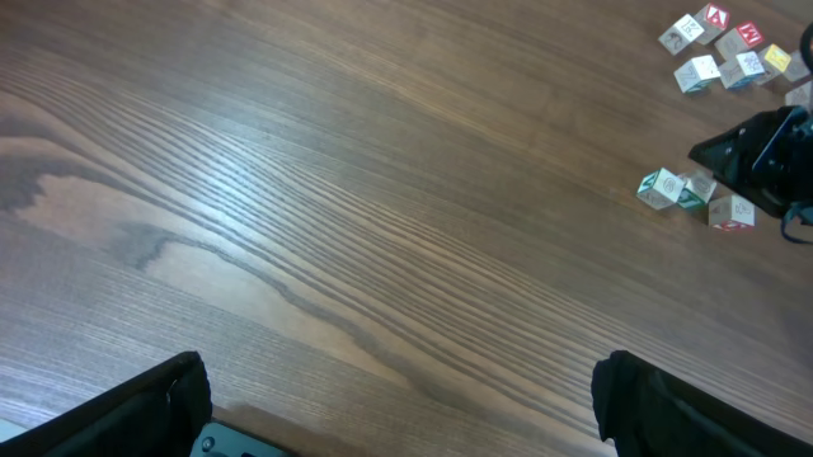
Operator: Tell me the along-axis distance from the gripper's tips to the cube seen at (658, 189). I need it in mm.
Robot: 340mm
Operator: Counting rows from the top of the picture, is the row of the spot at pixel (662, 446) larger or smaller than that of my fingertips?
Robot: Larger
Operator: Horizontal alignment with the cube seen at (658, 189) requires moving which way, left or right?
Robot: Right
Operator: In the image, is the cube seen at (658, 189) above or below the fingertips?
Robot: Above
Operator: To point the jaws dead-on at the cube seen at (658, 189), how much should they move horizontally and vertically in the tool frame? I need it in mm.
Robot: Right 267mm and down 82mm
